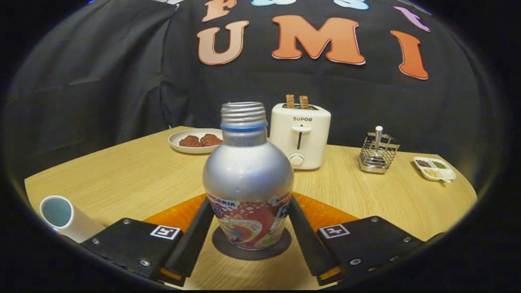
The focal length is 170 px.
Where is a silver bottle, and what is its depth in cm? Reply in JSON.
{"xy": [247, 168], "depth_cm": 10.0}
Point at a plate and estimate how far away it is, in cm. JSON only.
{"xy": [197, 132], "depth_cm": 59.1}
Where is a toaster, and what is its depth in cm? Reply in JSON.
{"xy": [300, 125], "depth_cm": 33.8}
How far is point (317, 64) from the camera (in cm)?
58.2
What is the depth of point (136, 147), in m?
0.457
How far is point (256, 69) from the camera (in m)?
0.693
